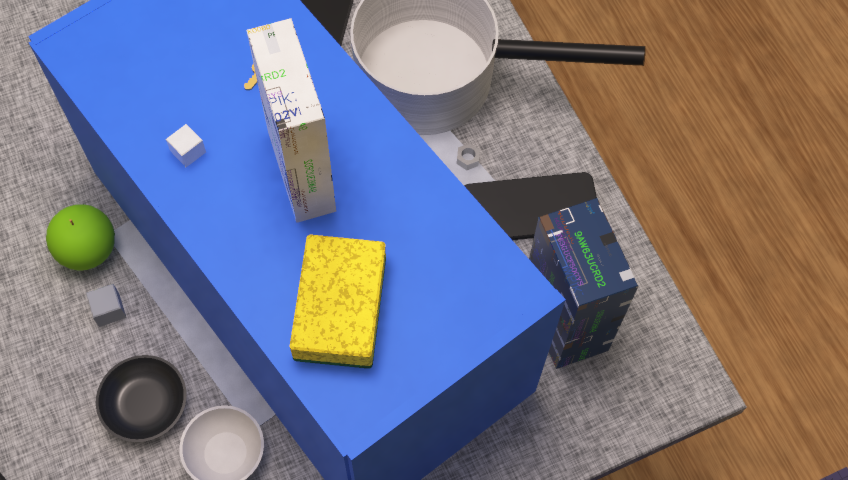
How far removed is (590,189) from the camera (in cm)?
139.1

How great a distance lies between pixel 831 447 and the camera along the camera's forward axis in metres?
2.173

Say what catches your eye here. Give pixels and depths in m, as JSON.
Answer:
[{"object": "box", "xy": [583, 279], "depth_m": 1.149}, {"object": "bowl", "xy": [141, 398], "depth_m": 1.286}]

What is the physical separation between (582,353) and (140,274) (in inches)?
19.68

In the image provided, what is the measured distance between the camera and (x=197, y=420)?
4.103 feet

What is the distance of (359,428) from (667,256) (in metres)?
1.428

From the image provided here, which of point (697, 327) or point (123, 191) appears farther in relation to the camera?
point (697, 327)

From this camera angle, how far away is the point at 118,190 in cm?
128.1

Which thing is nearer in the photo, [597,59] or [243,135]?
[243,135]

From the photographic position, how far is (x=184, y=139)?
109.0cm

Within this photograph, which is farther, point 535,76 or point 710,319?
point 710,319

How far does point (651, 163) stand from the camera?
2411 mm

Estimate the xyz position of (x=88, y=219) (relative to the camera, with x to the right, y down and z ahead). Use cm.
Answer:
(-36.5, -2.2, 130.4)

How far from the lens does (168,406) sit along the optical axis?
4.208ft

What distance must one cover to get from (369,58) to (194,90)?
369 mm

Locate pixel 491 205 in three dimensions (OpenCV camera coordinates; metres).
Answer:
(0.078, -0.040, 1.381)

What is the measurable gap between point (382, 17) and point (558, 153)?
10.67 inches

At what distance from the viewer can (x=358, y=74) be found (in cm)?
114.9
